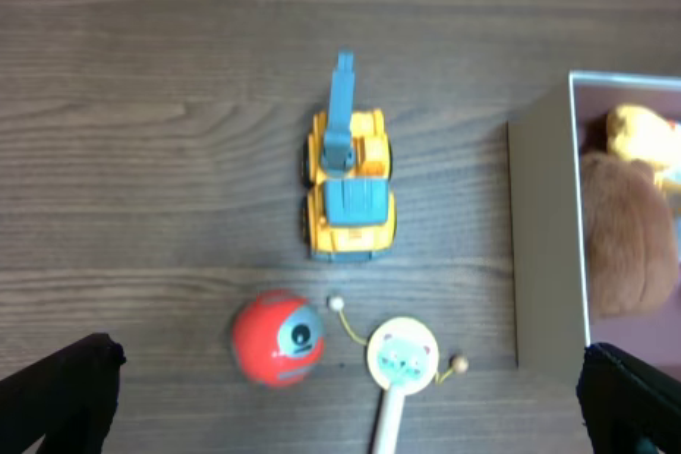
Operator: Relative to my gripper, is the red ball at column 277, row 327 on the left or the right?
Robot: left
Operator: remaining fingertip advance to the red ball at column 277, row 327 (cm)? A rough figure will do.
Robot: 15 cm forward.
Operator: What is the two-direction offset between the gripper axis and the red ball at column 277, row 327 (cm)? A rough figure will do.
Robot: 4 cm left and 12 cm down.
